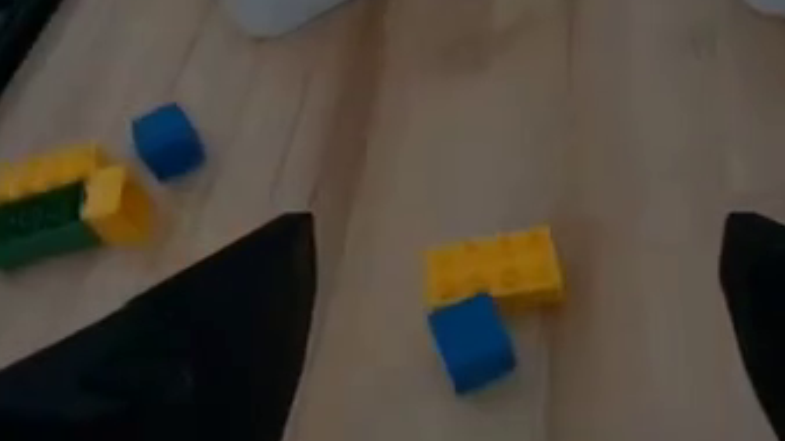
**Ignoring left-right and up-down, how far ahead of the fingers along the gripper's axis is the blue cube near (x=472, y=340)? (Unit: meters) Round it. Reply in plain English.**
Counting only the direction the gripper points, the blue cube near (x=472, y=340) is ahead of the jaw tips by 0.18 meters.

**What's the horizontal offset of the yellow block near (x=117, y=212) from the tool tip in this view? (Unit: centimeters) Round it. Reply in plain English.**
To line the gripper up with the yellow block near (x=117, y=212), it needs to move 20 centimeters to the left.

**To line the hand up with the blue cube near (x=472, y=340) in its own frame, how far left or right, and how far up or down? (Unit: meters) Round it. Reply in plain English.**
Aligning the claw with the blue cube near (x=472, y=340) in the gripper's own frame takes 0.01 meters to the left and 0.15 meters down.

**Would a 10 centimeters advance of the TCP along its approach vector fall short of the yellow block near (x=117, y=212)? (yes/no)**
yes

